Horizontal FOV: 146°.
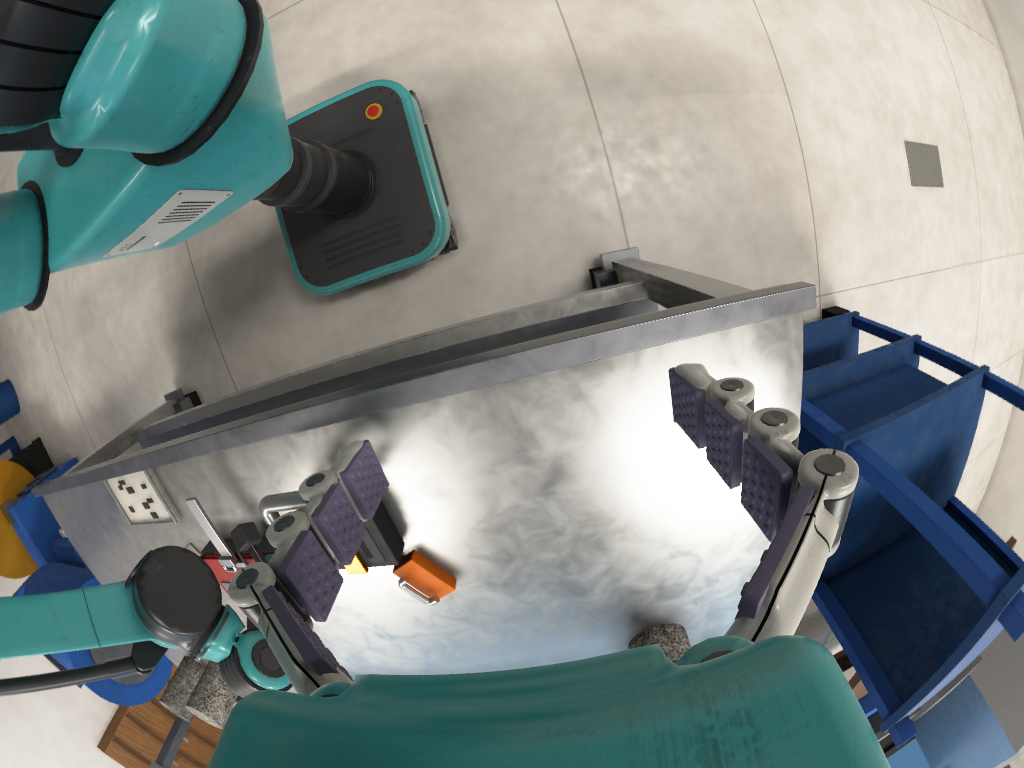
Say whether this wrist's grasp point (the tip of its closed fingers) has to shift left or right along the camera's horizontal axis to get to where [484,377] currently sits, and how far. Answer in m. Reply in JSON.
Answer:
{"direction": "left", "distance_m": 0.033}

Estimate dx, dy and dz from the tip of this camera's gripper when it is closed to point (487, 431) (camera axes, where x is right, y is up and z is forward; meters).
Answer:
(-0.033, -0.040, 0.336)

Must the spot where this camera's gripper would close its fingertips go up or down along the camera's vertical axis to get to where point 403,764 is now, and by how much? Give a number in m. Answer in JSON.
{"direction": "down", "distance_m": 0.023}

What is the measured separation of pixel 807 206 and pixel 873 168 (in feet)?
1.611

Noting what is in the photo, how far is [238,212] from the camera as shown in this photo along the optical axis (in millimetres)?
1144

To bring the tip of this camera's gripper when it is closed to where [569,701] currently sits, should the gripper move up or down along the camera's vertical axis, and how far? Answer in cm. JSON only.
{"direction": "down", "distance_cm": 1.7}

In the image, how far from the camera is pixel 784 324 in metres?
0.431

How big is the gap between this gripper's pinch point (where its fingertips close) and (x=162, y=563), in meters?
0.331

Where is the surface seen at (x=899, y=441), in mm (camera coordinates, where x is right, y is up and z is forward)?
(878, -130, 600)

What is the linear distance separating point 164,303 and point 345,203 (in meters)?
1.185

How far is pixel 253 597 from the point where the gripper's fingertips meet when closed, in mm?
106

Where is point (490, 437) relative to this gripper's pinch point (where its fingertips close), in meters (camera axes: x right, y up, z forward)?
(-0.029, -0.048, 0.339)

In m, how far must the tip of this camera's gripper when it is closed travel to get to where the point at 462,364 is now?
0.287

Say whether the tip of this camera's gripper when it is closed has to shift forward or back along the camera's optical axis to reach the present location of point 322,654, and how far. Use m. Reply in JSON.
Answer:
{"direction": "back", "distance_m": 0.088}

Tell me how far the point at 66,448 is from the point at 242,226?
2.534 meters

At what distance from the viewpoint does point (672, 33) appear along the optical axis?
917 millimetres

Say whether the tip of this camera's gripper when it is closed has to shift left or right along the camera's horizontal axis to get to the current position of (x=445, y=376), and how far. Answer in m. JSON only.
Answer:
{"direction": "left", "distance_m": 0.075}

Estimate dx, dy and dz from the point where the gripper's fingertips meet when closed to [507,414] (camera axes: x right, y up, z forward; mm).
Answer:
(-9, -19, 328)

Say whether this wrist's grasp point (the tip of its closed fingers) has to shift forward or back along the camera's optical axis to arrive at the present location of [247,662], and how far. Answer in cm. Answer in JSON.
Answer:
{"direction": "forward", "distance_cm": 8.3}

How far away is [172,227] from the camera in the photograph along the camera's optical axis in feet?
1.149
